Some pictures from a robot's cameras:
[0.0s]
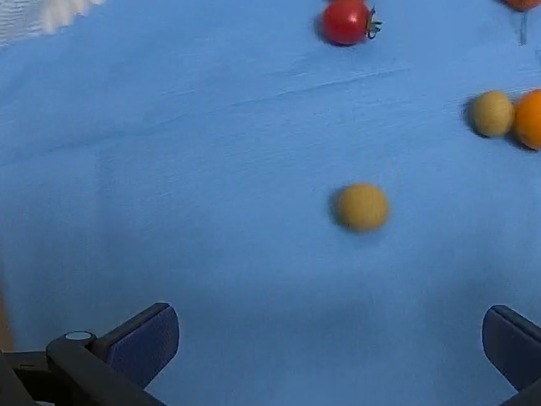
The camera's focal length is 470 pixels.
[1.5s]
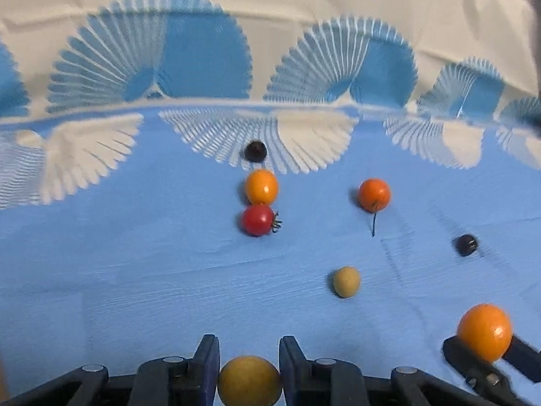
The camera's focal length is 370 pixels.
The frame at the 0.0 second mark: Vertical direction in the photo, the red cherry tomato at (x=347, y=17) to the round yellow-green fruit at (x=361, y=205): down.
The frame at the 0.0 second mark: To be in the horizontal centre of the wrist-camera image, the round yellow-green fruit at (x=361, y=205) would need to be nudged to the left.
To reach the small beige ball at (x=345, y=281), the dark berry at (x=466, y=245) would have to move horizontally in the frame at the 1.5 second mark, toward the left.
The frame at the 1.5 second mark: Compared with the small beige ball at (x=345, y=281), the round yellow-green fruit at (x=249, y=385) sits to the left in the photo.
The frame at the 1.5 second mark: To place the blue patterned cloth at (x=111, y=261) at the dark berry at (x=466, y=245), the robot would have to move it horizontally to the right in the image.
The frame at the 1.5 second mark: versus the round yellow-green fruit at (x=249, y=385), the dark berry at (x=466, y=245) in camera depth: farther
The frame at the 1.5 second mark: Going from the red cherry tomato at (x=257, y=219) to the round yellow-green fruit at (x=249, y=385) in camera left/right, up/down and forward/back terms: 0.3 inches to the left, 3.2 inches down and 9.0 inches back.
